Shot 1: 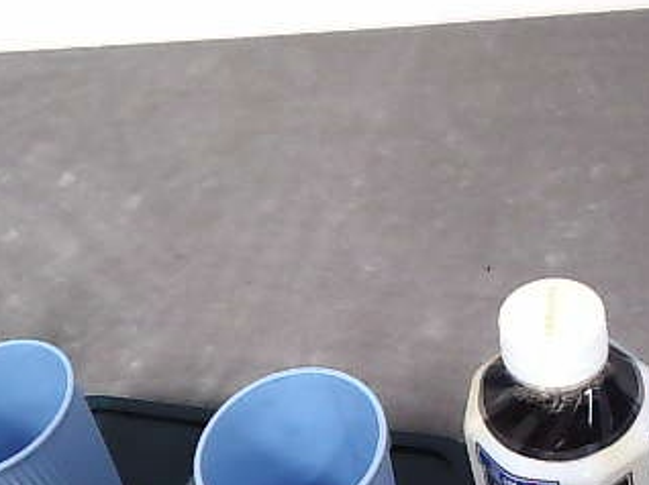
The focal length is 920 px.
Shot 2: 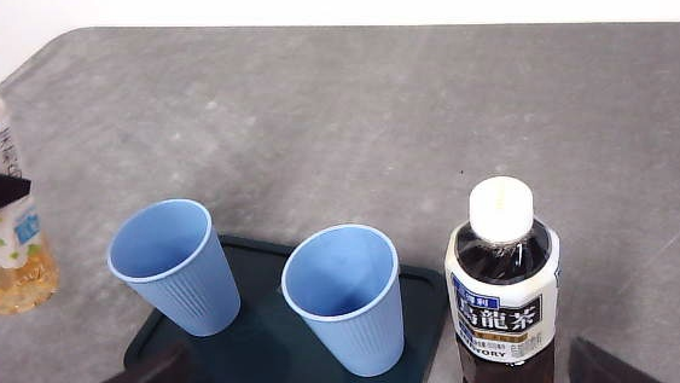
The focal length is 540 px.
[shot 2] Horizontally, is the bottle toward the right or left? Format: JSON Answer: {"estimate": "right"}
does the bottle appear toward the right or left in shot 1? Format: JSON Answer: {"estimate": "right"}
